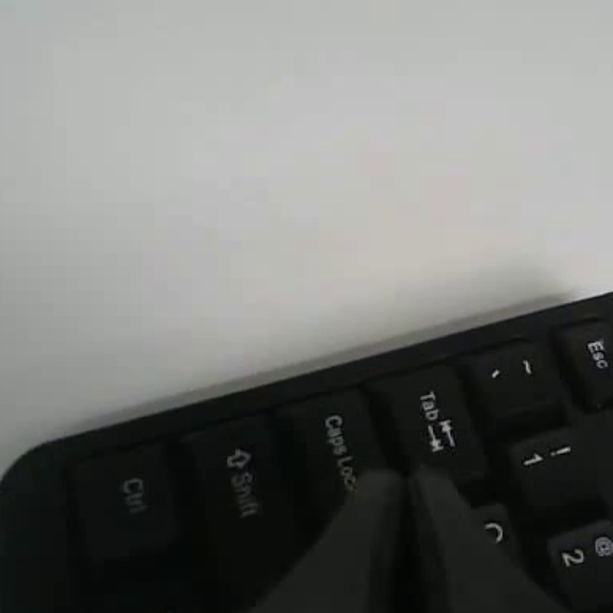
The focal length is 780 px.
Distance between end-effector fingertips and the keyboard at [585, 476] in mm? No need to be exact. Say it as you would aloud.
forty-seven millimetres
